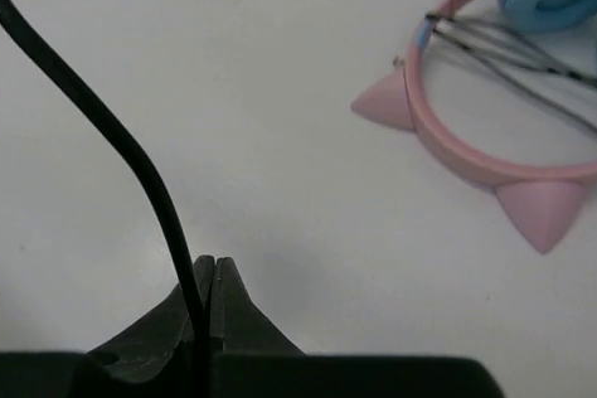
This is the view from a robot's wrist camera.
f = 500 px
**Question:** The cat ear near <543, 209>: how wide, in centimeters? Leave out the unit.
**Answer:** 3.8

